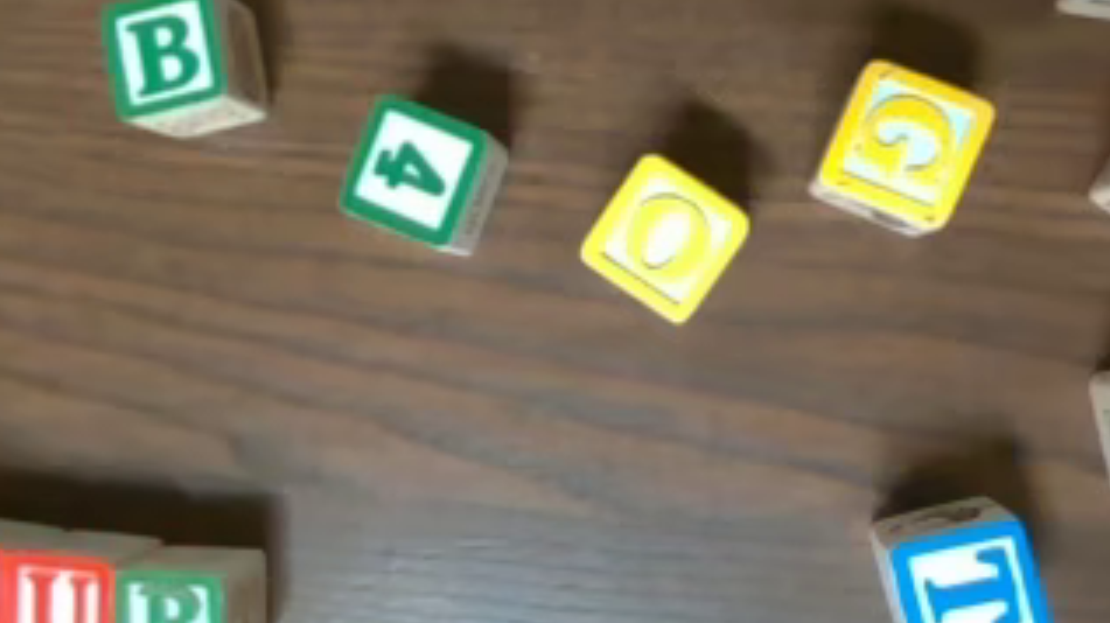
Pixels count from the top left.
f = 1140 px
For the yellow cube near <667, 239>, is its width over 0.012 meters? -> yep
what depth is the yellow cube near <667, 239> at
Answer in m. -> 0.263 meters
